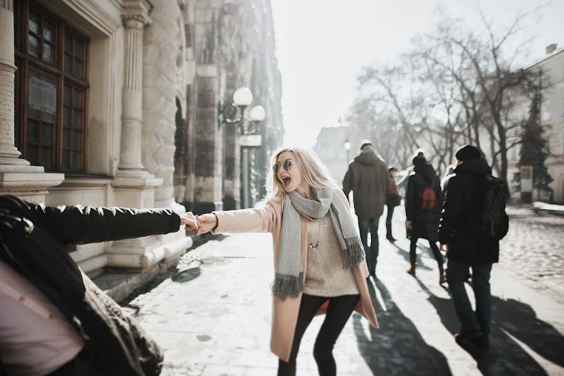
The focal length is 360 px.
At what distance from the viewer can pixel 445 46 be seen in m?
20.0

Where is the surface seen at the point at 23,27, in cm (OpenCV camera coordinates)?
(-278, -173, 391)

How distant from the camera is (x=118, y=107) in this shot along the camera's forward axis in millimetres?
5453

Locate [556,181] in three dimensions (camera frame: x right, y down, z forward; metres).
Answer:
(26.19, -0.63, 34.59)

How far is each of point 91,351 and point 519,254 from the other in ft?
29.7

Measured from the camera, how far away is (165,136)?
20.4 ft

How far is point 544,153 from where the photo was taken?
105ft

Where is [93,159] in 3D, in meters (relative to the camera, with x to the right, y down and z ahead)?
(-2.72, -0.41, 5.23)

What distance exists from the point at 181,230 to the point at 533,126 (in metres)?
26.0

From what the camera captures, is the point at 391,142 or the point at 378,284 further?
the point at 391,142

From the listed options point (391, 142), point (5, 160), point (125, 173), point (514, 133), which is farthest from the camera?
point (391, 142)

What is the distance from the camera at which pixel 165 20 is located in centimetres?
598

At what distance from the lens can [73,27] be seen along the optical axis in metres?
4.75

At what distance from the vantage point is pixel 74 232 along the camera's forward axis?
4.83 ft

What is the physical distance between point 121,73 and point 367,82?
24585 millimetres

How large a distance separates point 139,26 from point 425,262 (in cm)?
653

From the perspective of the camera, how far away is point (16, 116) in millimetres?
3875

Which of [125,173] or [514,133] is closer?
[125,173]

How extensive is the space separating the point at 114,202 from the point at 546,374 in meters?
5.40

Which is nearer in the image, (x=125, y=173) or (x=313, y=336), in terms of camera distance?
(x=313, y=336)

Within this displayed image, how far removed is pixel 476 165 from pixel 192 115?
959 centimetres

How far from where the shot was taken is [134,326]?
1456 millimetres

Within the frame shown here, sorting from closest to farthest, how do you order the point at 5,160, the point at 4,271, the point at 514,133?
1. the point at 4,271
2. the point at 5,160
3. the point at 514,133
